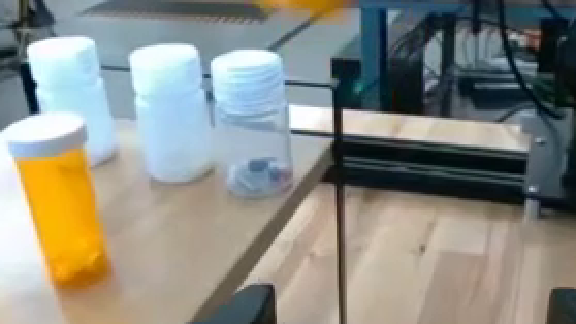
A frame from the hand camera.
Query: Tell me if the spot at pixel (x=339, y=277) is nearer to the camera than 90 centimetres. (Y/N)
Result: Y
Query: Tell me if the spot at pixel (x=298, y=137) is nearer to the camera than 60 centimetres. (Y/N)
Result: Y
Query: Tell me if the spot at pixel (x=550, y=137) is nearer to the camera than 40 centimetres. (Y/N)
Result: N
Query: Tell me if the spot at pixel (x=296, y=54) is nearer to the camera than 200 centimetres. (Y/N)
Result: N
Query: Tell me if the spot at pixel (x=199, y=7) is nearer to the camera than 1100 centimetres. (Y/N)
Result: Y
Query: Tell me if the spot at pixel (x=244, y=223) is nearer to the camera than 13 centimetres. (Y/N)
Result: N
Query: Give the depth of the spot at pixel (x=157, y=172) relative to the camera.
Result: 33.7 centimetres
